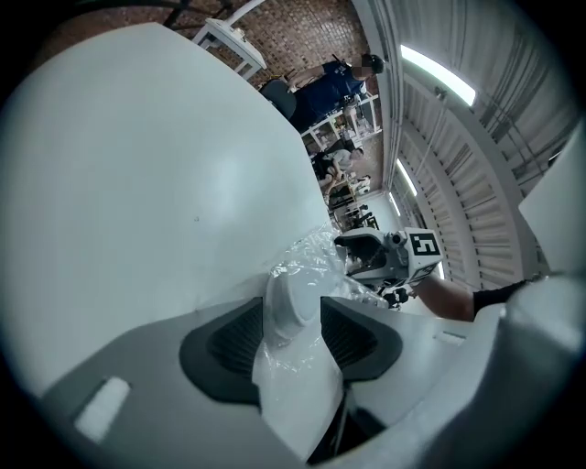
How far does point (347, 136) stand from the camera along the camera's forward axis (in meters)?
2.589

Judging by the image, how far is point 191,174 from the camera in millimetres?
106

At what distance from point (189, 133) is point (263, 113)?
267 mm

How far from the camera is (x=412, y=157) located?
10.365 ft

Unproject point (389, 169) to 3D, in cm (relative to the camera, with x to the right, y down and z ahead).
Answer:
(390.3, -248.8, 467.2)

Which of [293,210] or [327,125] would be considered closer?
[293,210]

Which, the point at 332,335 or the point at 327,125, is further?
the point at 327,125

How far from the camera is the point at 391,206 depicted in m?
4.785

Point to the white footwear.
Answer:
(291,308)

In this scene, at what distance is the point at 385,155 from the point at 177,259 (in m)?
5.944

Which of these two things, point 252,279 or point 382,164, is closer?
point 252,279

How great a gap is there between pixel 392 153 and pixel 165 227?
5.592 metres

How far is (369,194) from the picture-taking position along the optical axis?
207.53 inches

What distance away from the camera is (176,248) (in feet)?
0.268

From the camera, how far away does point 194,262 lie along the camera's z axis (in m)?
0.091

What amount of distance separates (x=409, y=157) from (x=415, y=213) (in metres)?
1.990

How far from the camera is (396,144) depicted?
3102 mm

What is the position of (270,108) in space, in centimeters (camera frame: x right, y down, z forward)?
(-6.9, -37.9, 34.2)
